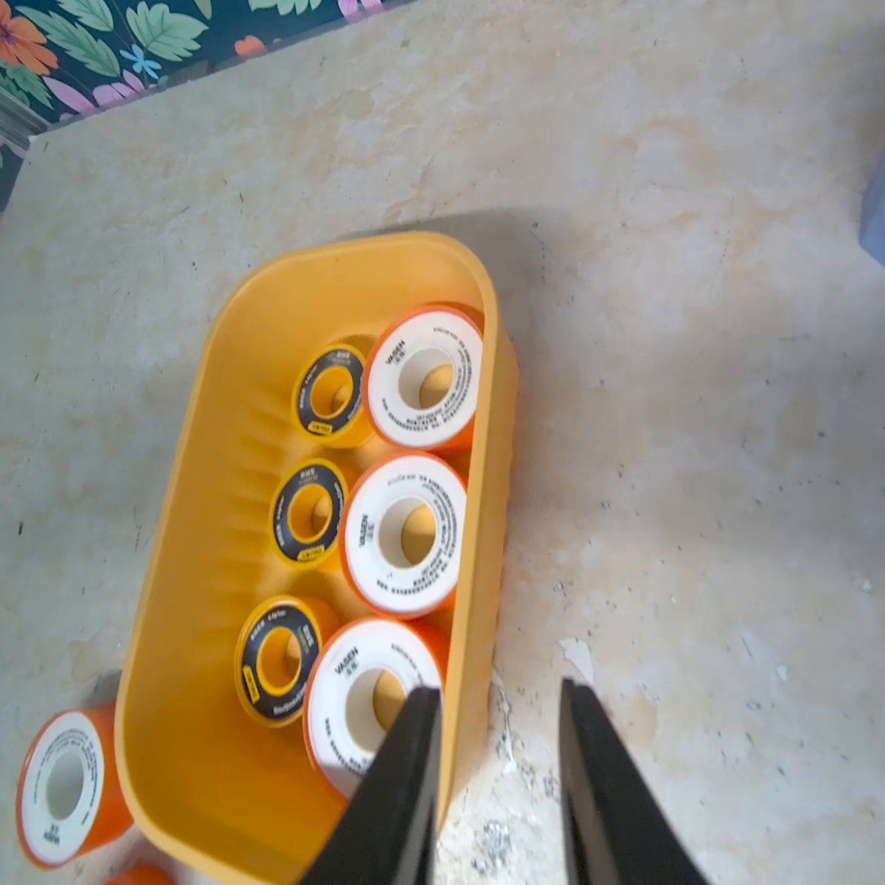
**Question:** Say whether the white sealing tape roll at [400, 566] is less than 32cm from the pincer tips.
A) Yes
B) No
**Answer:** A

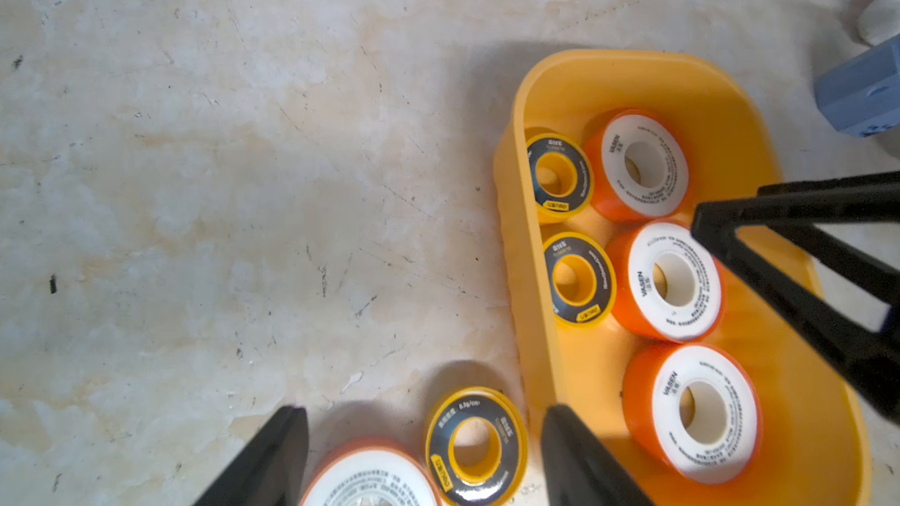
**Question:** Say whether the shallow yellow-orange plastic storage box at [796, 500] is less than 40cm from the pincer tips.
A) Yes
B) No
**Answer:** A

